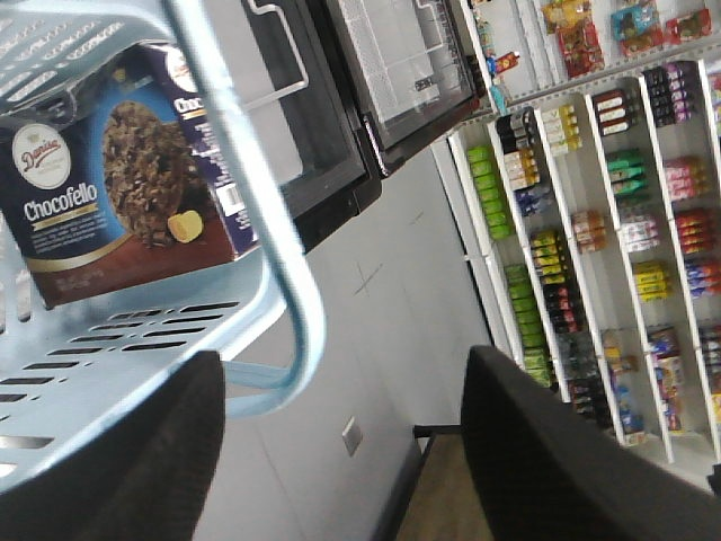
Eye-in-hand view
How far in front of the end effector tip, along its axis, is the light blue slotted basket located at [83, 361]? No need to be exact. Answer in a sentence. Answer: In the pointing direction, the distance still to close between the jaws and the light blue slotted basket located at [83, 361] is 16 cm.
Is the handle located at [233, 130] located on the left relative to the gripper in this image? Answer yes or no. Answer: Yes
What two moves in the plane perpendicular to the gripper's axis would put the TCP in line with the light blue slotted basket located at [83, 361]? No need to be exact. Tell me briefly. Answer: Go 14 cm to the left and 10 cm down.
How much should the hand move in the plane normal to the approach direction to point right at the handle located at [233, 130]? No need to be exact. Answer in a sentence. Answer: Move the gripper 3 cm to the left and 4 cm up.
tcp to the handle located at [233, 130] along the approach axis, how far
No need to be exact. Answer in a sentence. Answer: The approach depth from the fingertips to the handle located at [233, 130] is about 7 cm.
